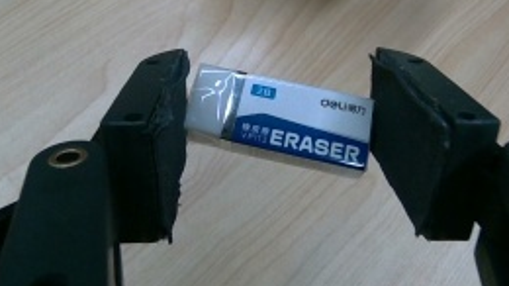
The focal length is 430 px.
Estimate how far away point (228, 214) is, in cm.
18.2
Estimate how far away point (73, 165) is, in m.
0.071
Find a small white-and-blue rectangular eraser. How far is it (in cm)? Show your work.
Pixel: (280, 118)
Edge pixels: (189, 99), (368, 139)
Span in the image = √((368 - 189)² + (139 - 99)²) = 183 px
Real span ≈ 4.2 cm
Depth = focal length × real span / span in the image = 430 × 4.2 / 183 = 9.9 cm
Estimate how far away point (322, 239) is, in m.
0.180
